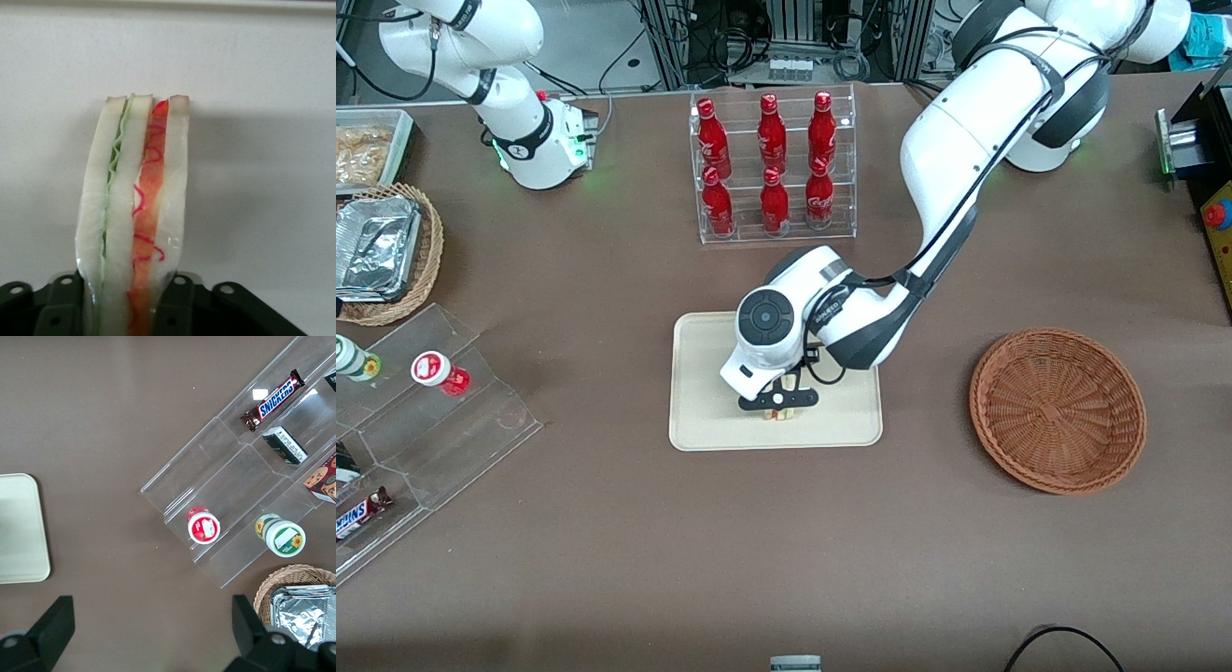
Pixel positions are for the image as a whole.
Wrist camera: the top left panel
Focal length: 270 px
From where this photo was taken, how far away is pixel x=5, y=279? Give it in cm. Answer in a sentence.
The depth of pixel x=5, y=279 is 20.5 centimeters.
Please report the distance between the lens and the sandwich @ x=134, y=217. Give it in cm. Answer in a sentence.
From the lens, the sandwich @ x=134, y=217 is about 12.0 centimeters away.
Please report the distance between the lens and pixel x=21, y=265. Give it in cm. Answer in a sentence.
The camera is separated from pixel x=21, y=265 by 20.2 centimeters.
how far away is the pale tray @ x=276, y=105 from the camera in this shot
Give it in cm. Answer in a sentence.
The range from the camera to the pale tray @ x=276, y=105 is 17.4 centimeters.
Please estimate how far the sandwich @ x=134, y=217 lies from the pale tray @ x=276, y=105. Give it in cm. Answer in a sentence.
The distance separating the sandwich @ x=134, y=217 and the pale tray @ x=276, y=105 is roughly 11.6 centimeters.
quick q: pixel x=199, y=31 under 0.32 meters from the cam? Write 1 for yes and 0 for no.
1
